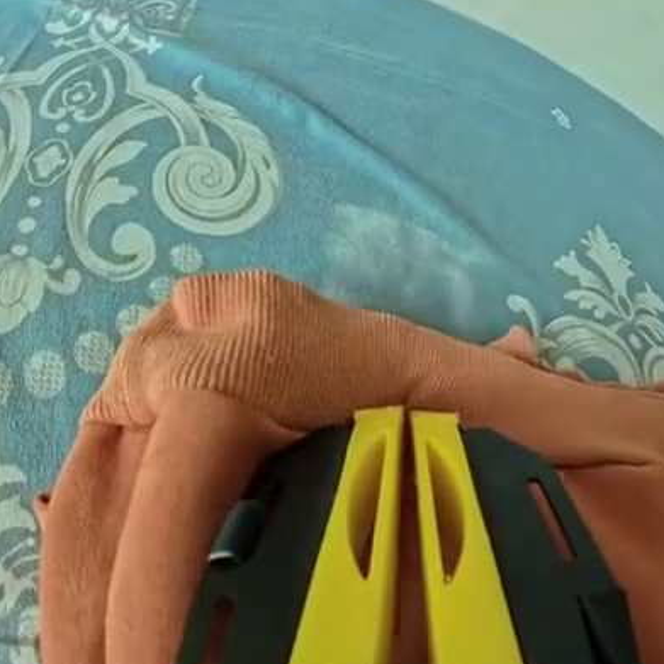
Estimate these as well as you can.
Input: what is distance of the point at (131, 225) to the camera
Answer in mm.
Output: approx. 285mm
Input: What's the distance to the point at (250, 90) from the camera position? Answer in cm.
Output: approx. 36.8cm
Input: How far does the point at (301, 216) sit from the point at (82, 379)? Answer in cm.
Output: approx. 17.3cm
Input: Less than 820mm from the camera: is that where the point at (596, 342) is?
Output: yes
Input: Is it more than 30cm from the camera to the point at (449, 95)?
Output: yes
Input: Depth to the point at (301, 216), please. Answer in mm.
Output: approx. 324mm
